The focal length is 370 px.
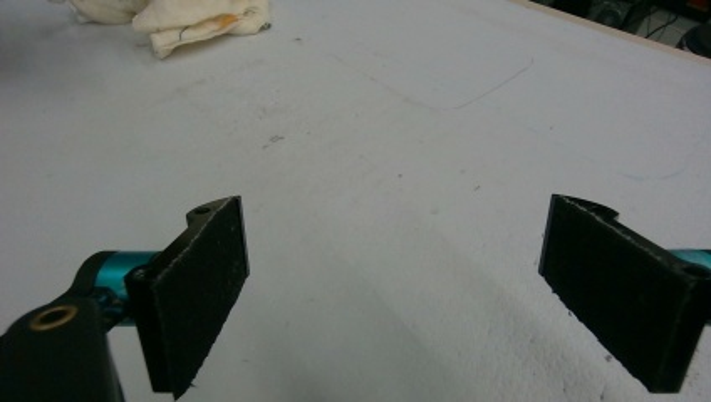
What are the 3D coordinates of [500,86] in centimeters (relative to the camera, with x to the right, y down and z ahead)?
(11.3, -8.9, 28.2)

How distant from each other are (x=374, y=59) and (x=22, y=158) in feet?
0.833

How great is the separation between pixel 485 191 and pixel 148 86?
25.5 centimetres

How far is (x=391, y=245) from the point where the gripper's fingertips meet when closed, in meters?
0.069

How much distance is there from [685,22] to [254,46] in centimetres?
165.9

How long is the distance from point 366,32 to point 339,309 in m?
0.282

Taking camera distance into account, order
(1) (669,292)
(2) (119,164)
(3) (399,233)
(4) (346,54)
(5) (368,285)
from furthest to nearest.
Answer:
1. (4) (346,54)
2. (2) (119,164)
3. (3) (399,233)
4. (5) (368,285)
5. (1) (669,292)

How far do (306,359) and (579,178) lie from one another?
183 millimetres

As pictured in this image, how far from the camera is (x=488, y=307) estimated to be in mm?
157

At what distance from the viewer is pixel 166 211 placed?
0.191 metres

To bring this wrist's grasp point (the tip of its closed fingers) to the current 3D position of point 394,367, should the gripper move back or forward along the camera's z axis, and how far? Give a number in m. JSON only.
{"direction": "forward", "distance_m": 0.027}

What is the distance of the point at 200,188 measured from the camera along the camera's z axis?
0.667 ft

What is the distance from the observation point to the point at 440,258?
17.4 cm

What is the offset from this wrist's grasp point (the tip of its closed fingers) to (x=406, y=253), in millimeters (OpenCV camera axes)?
(16, 19, 63)

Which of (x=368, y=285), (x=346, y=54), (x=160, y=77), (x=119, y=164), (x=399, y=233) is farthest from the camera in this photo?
(x=346, y=54)

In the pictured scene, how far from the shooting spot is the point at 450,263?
0.172 m

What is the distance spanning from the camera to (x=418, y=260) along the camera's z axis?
6.81 inches

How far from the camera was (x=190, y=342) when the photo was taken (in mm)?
72

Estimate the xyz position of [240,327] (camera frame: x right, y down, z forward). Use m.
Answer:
(-0.047, 0.053, 0.150)

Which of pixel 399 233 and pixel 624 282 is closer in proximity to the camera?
pixel 624 282

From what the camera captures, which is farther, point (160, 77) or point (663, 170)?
point (160, 77)

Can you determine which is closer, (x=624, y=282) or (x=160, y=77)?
(x=624, y=282)

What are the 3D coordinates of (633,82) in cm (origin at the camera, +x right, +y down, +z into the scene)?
(22.3, -9.5, 29.0)

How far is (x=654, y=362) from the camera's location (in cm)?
6.7

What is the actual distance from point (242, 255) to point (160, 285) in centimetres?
3.9

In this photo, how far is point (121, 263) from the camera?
0.238 feet

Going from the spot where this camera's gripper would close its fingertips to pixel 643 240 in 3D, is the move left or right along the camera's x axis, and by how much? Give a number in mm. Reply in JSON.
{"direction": "right", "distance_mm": 49}
